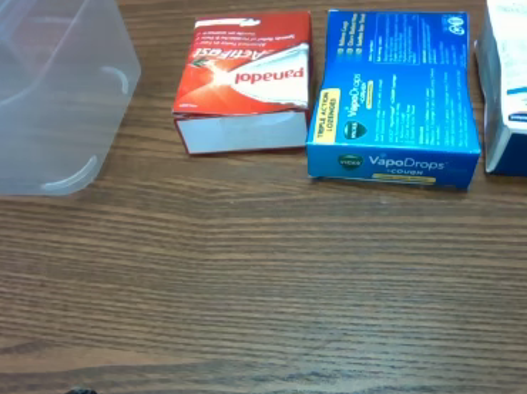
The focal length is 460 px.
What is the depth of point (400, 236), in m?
0.224
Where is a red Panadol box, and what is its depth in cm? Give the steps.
Position in the image: (241, 101)
Edges: (181, 82), (308, 82)
Apparent span = 308 - 181 = 127 px
Actual span ≈ 6.7 cm
Distance from the camera = focal length · actual span / apparent span = 460 · 6.7 / 127 = 24.3 cm
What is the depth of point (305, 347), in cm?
19.7
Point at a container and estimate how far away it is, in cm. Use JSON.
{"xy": [0, 73], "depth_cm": 17.5}
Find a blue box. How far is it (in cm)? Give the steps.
Position in the image: (393, 130)
Edges: (321, 90), (468, 101)
Apparent span = √((468 - 321)² + (101 - 90)²) = 147 px
Actual span ≈ 7.3 cm
Distance from the camera = focal length · actual span / apparent span = 460 · 7.3 / 147 = 22.8 cm
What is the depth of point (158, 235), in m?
0.232
